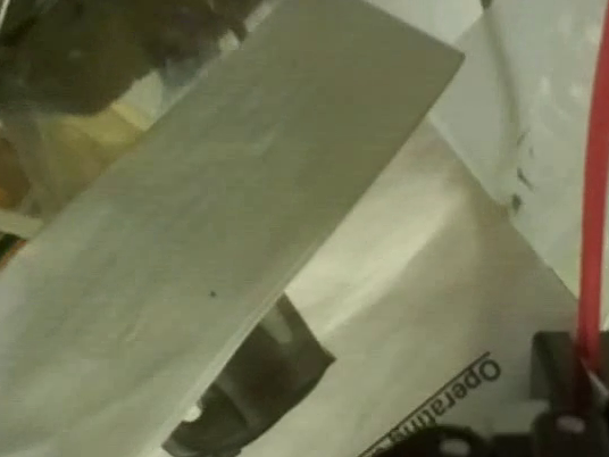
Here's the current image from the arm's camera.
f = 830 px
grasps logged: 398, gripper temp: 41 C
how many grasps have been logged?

398 grasps have been logged.

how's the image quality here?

It's dim and a bit soft, with a yellow-green cast.

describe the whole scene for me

Pale papers overlap at angles across most of the view, with a blank folded piece lying diagonally on top and some print showing on a sheet below. A dark, shiny-looking shape pokes out from under the fold, and there's a cluttered dark and tan area at the upper left. A thin red strip runs down the right side to black parts at the lower right corner.

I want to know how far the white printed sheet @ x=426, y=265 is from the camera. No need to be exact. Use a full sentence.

The white printed sheet @ x=426, y=265 appears at a camera distance of 7 inches.

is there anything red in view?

Yes, a thin red strip.

